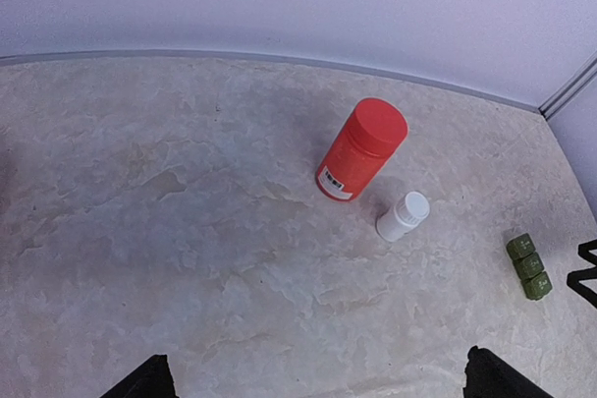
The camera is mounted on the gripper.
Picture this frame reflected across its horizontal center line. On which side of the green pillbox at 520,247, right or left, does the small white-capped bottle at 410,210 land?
Left
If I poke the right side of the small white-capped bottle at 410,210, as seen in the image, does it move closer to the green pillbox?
No
